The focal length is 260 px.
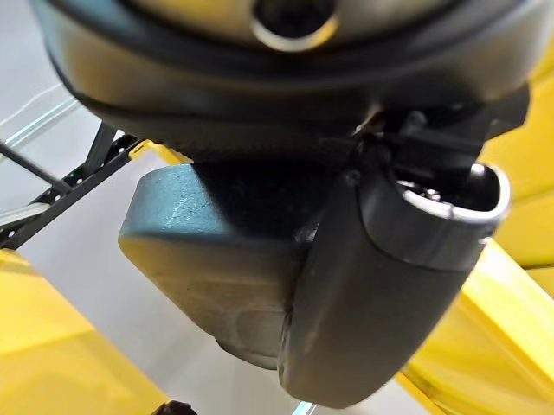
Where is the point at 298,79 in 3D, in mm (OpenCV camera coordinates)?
(2, -26, 49)

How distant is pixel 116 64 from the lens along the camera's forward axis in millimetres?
52

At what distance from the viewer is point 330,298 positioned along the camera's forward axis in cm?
7.1

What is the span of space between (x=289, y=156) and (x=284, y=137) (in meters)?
0.01

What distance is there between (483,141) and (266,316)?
8.7 centimetres

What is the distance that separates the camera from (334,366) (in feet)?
0.29

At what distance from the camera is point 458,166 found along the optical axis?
0.06 m

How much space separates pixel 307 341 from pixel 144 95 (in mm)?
81

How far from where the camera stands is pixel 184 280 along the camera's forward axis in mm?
89

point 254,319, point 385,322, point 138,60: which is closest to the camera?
point 138,60

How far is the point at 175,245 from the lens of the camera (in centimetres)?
7.9

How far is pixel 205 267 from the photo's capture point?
8.3cm

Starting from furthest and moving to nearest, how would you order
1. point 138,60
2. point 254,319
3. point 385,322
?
point 254,319 → point 385,322 → point 138,60

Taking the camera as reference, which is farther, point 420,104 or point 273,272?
point 273,272

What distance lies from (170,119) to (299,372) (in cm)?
9.0

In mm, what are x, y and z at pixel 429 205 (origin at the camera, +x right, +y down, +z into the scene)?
(28, -3, 53)

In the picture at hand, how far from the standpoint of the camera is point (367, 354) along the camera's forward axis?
8.1 centimetres

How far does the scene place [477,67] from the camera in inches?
1.84

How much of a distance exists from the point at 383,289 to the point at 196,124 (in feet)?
0.20

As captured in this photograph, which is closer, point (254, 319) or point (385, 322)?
point (385, 322)

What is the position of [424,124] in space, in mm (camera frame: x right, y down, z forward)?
(27, -19, 53)

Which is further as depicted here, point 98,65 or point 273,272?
point 273,272

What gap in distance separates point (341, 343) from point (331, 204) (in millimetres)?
45
